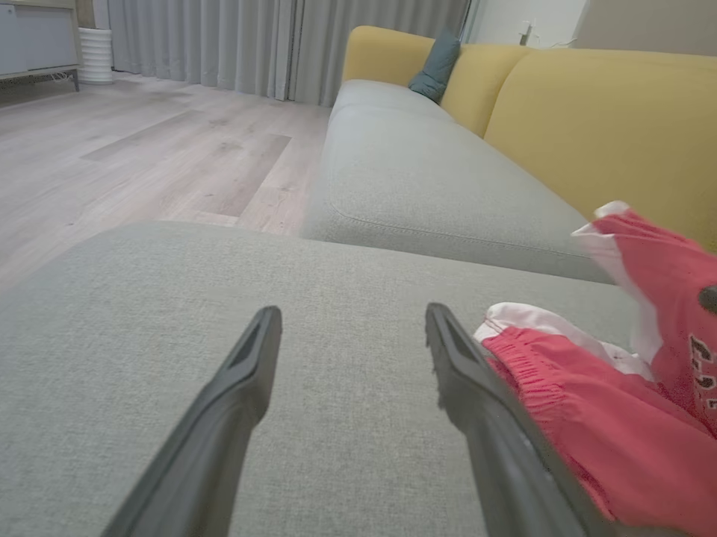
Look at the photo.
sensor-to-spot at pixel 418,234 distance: 57.4 cm
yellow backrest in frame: true
